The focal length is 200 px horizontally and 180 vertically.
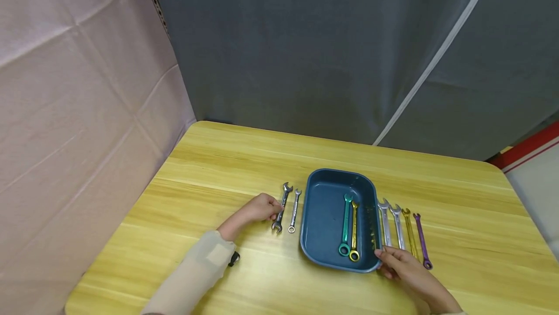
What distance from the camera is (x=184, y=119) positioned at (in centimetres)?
72.7

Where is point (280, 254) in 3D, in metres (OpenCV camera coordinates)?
(0.000, 0.239, 0.449)

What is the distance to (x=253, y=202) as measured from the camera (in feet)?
1.446

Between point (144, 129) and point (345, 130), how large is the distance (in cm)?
56.1

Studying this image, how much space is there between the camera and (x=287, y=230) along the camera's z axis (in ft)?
1.573

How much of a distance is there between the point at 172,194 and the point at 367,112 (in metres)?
0.574

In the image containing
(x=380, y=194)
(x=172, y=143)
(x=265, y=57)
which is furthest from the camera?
(x=172, y=143)

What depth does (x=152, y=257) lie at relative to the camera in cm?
43.7

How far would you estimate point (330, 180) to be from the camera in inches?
21.26

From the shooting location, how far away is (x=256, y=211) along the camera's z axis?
0.417 m

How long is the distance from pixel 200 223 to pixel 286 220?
0.679ft

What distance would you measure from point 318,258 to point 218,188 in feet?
1.011

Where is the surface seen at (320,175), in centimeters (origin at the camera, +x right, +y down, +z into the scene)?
(10.5, 5.6, 53.8)

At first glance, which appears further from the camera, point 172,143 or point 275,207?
point 172,143

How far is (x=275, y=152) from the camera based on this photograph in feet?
2.054

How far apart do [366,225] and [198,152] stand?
516 mm

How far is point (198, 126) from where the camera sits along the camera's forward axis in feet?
2.242

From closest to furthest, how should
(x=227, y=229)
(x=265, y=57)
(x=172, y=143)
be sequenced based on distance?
(x=227, y=229) < (x=265, y=57) < (x=172, y=143)

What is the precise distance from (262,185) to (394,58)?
0.450m

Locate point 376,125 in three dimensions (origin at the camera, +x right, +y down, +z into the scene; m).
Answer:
(0.278, -0.100, 0.591)

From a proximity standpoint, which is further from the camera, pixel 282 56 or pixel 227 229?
pixel 282 56

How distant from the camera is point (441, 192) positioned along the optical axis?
22.00 inches
